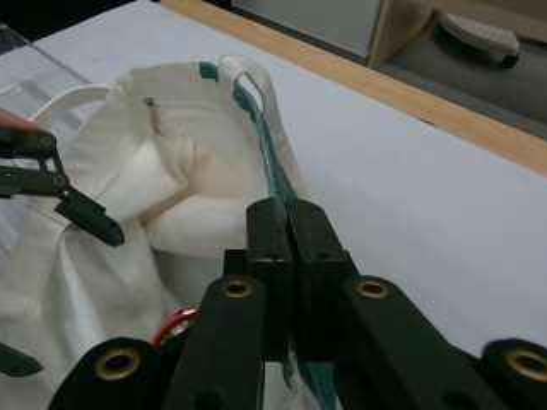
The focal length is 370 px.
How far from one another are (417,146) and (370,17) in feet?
4.086

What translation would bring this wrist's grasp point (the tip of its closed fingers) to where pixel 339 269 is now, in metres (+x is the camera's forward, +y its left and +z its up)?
(-0.035, -0.012, -0.005)

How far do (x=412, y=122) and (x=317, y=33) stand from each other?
1.350 metres

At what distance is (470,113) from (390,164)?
0.184 meters

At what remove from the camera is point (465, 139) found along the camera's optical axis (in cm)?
47.4

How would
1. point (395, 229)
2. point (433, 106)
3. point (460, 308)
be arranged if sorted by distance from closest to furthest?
point (460, 308)
point (395, 229)
point (433, 106)

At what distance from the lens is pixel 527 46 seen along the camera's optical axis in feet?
5.880

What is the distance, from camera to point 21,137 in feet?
0.577

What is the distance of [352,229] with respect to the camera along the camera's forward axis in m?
0.353

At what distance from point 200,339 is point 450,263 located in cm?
32.6

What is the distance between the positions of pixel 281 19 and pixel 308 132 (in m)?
1.481

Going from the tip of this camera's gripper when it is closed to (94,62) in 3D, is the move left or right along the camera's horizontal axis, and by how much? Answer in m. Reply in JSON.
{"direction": "left", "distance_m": 0.260}

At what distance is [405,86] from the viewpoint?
1.775ft

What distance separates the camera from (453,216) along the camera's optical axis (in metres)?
0.370

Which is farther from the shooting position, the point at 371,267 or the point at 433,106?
the point at 433,106

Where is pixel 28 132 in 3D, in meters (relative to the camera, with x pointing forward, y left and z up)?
(0.178, 0.124, 0.037)

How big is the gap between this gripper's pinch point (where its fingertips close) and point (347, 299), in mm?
47

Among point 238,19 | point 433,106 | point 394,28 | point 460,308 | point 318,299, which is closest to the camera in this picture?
point 318,299

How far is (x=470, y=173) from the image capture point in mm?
408

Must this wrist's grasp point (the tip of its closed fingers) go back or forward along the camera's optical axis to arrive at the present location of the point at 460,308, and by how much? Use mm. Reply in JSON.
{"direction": "forward", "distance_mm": 196}

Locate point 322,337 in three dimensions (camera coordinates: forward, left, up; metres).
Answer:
(0.080, -0.010, -0.028)

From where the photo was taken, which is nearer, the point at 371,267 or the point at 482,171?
the point at 371,267

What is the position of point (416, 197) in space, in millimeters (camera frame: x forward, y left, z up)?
(382, -143, 8)

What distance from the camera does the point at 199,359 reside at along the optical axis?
0.170 feet

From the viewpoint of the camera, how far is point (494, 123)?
0.496 m

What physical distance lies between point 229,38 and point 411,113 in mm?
296
